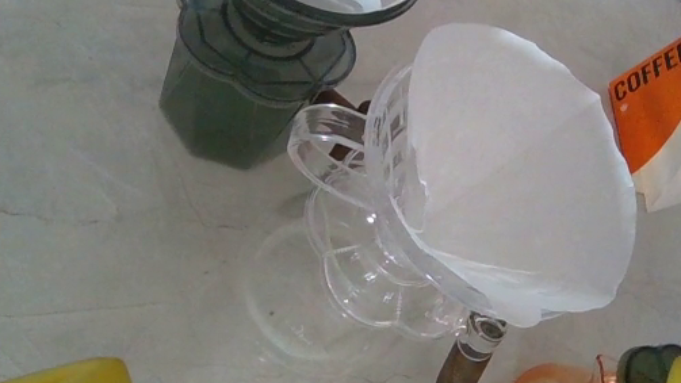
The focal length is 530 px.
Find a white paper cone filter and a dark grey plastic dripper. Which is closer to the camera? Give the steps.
White paper cone filter: at (524, 172), depth ≈ 20.0 cm
Dark grey plastic dripper: at (245, 61), depth ≈ 26.0 cm
Depths: 20.0 < 26.0
Closer to the camera: white paper cone filter
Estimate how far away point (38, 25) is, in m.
0.318
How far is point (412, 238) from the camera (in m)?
0.152
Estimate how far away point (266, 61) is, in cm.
26.5
